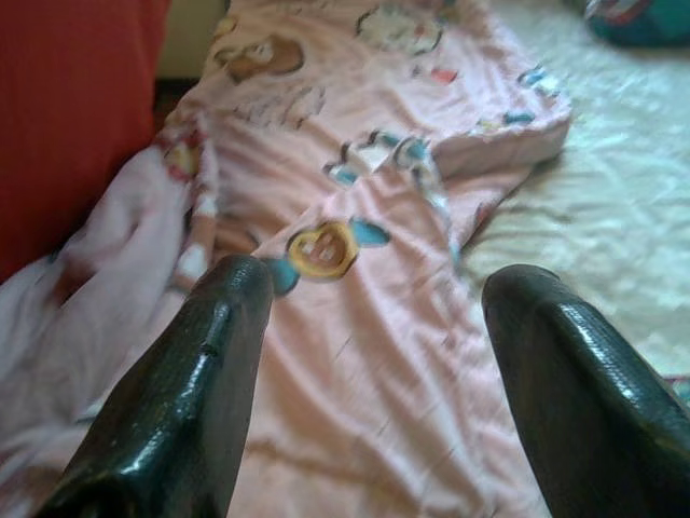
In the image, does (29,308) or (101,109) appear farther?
(101,109)

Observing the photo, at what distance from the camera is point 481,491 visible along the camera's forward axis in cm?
30.8

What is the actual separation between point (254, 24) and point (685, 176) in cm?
84.1

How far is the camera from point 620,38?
100.6 cm

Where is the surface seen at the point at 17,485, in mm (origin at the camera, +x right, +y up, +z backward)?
(-207, -142, -272)

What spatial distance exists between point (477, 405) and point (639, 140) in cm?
64.3

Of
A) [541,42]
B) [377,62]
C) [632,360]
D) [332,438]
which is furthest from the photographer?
[541,42]

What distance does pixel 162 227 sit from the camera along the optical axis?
0.431 m

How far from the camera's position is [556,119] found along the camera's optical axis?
64.9cm

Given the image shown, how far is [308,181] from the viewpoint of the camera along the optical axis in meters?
0.542

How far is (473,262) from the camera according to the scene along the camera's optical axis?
51.2 centimetres

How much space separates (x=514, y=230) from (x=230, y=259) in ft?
1.697

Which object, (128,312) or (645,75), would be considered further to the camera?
(645,75)

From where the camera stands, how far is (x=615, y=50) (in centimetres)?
100.3

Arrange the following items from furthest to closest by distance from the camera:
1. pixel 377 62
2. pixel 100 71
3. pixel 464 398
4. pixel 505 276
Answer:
1. pixel 377 62
2. pixel 100 71
3. pixel 464 398
4. pixel 505 276

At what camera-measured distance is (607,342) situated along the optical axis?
2.62 inches

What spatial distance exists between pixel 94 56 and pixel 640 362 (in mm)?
466

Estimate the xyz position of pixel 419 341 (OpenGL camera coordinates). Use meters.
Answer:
(0.063, -0.071, -0.374)

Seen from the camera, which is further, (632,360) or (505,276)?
(505,276)

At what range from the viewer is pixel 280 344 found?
35.3 cm

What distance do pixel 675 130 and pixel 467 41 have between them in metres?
0.434

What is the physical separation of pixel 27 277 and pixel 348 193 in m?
0.327

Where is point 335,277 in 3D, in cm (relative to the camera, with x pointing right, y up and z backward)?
(-1.0, -1.7, -39.9)
